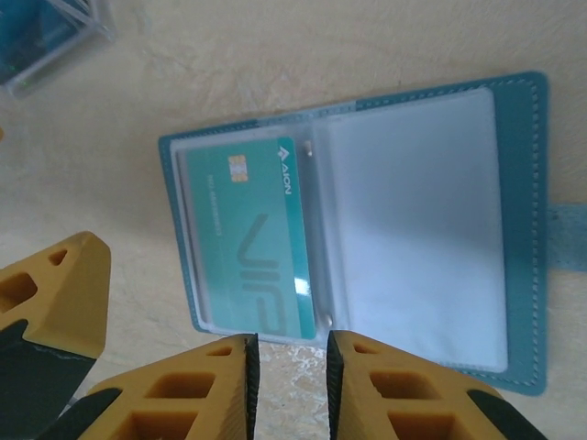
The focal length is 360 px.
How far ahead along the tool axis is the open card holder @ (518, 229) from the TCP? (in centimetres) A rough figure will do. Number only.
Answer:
3
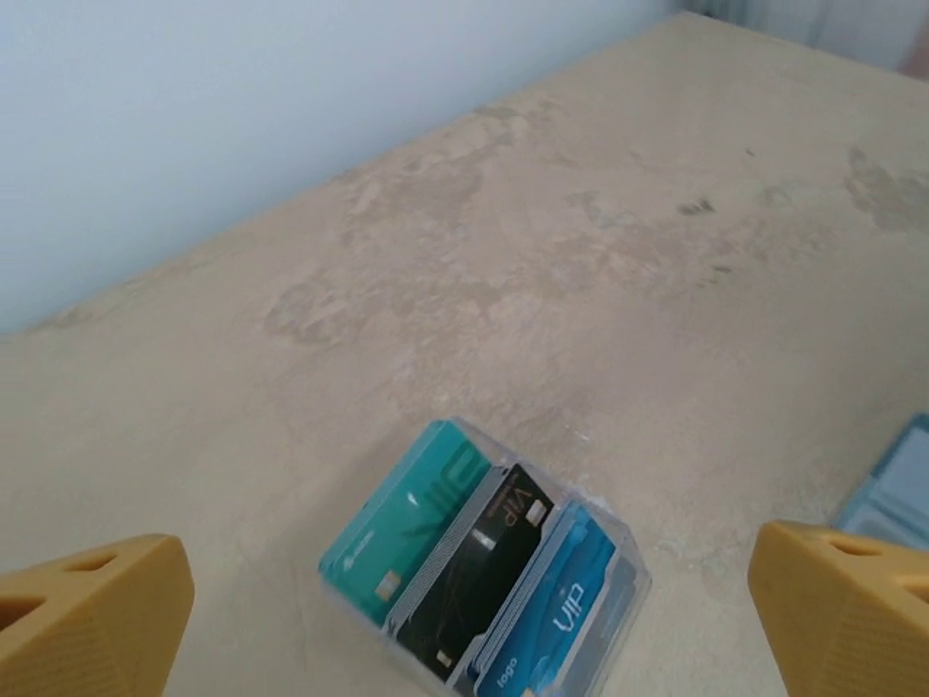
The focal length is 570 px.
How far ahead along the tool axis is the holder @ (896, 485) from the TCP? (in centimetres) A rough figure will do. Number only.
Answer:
17
